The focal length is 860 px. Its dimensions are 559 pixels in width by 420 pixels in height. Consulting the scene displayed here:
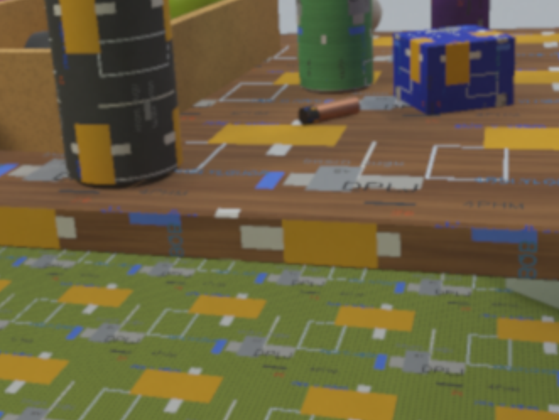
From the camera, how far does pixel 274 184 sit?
531 mm

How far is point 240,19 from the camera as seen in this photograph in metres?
0.83

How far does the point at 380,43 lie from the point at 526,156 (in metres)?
0.44

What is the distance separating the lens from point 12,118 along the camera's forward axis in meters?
0.62

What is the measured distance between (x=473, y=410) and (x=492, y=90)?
1.23 metres

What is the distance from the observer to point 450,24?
0.82 m

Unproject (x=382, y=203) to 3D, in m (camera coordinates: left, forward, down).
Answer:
(-0.058, 0.491, -0.004)

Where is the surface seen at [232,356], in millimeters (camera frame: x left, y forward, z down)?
(110, 2010, 338)

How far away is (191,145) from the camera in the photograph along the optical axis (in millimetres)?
621

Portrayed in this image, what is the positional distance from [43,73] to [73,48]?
0.11m

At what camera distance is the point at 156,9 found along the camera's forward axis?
51.0cm

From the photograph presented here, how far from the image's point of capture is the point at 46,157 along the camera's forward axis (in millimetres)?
612

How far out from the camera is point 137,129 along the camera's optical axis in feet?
1.71

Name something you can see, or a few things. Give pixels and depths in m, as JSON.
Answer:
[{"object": "can", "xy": [335, 19], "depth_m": 0.720}, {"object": "box", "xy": [455, 70], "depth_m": 0.656}]
